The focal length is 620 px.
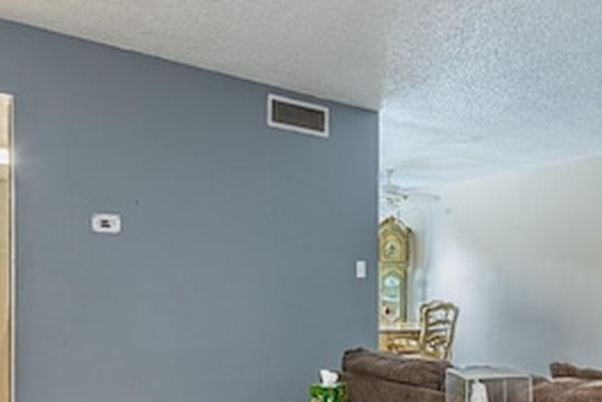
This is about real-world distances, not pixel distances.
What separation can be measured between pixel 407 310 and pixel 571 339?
96.3 inches

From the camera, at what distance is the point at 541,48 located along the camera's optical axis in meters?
3.20

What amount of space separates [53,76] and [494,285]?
183 inches

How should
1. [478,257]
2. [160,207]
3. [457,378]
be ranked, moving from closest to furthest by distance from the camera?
[457,378]
[160,207]
[478,257]

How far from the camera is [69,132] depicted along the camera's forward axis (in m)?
3.48

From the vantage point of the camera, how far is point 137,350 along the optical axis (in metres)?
3.49

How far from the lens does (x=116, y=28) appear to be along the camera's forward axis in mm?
3395

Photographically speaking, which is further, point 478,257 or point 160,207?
point 478,257

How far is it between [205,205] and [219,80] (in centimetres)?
73

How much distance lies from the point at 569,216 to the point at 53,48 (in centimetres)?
442

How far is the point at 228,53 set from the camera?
3609 mm

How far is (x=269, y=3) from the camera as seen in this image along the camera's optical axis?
2975 millimetres

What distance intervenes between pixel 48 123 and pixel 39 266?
0.70m

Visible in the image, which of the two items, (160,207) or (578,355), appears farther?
(578,355)

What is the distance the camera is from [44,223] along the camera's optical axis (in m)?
3.36

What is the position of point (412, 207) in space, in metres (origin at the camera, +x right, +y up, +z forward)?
(1.43, -0.10, 7.71)

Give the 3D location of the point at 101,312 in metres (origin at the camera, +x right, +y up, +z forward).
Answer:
(-1.00, -0.61, 3.43)

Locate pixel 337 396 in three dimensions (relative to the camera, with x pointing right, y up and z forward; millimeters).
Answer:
(143, -752, 2307)

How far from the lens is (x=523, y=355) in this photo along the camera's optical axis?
6.01 metres

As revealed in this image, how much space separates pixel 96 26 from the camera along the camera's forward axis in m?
3.39

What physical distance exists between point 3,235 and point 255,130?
2765 mm

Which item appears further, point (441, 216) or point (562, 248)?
point (441, 216)

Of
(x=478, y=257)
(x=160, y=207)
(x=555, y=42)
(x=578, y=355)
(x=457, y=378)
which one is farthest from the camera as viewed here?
(x=478, y=257)
